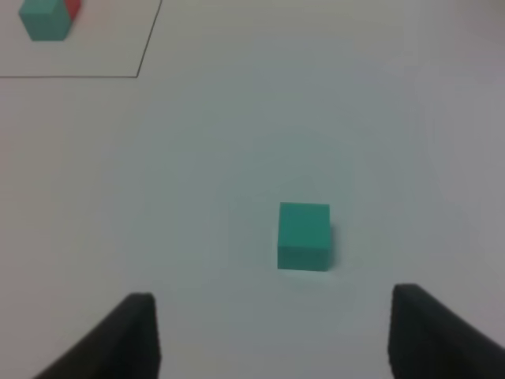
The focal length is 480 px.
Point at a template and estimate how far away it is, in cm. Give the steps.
Pixel: (50, 17)
Edge pixels: (22, 20), (72, 20)
Size in the image = 72 − 22 = 50 px
Real size ≈ 5.8 cm
Distance = focal length × real size / size in the image = 480 × 5.8 / 50 = 55.7 cm
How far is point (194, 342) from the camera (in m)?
0.358
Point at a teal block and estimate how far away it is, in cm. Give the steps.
Pixel: (304, 235)
Edge pixels: (305, 270), (308, 203)
Size in the image = √((308 − 305)² + (270 − 203)²) = 67 px
Real size ≈ 5.3 cm
Distance = focal length × real size / size in the image = 480 × 5.3 / 67 = 38.0 cm
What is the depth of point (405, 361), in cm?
10.8
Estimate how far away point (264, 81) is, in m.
0.529
